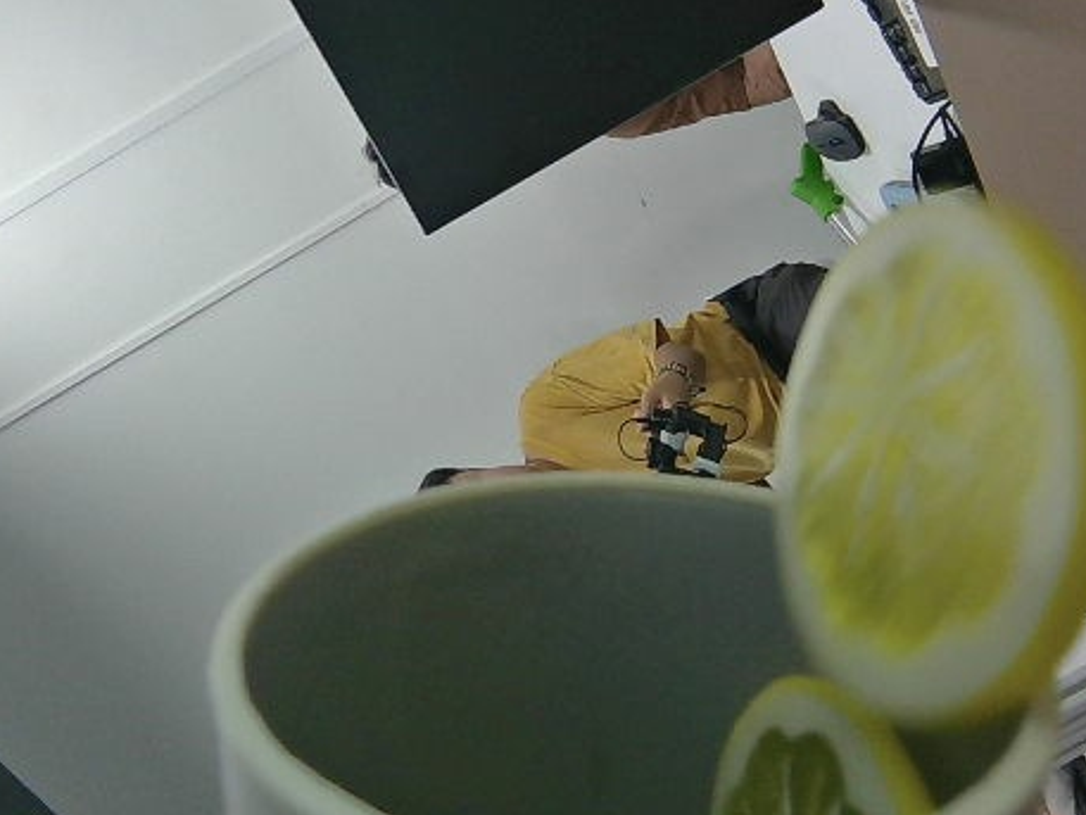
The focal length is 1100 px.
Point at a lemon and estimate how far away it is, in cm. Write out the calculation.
Pixel: (946, 452)
Opposite edges: (951, 196), (951, 723)
Apparent span = 723 - 196 = 527 px
Physical span: about 6.2 cm
Distance = focal length * physical span / apparent span = 1100 * 6.2 / 527 = 12.9 cm
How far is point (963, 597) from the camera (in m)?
0.114
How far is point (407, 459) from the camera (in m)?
2.955
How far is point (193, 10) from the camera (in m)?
2.476
